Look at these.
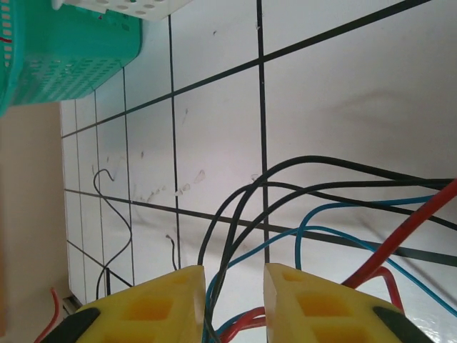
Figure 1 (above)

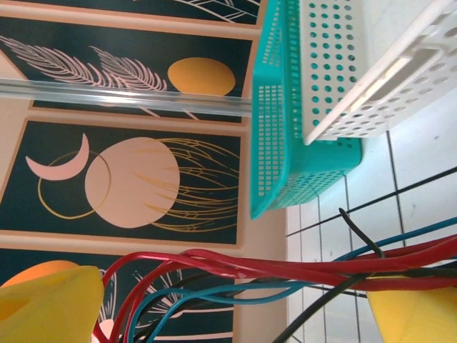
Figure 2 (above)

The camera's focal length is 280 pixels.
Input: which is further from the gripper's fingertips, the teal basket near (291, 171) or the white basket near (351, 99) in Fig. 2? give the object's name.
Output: The teal basket
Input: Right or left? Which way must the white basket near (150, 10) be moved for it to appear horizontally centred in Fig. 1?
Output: Right
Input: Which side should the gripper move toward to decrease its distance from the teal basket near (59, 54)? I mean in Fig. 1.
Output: Left
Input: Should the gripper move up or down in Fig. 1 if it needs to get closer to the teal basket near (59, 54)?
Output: Up
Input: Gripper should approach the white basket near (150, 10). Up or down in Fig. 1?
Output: Up
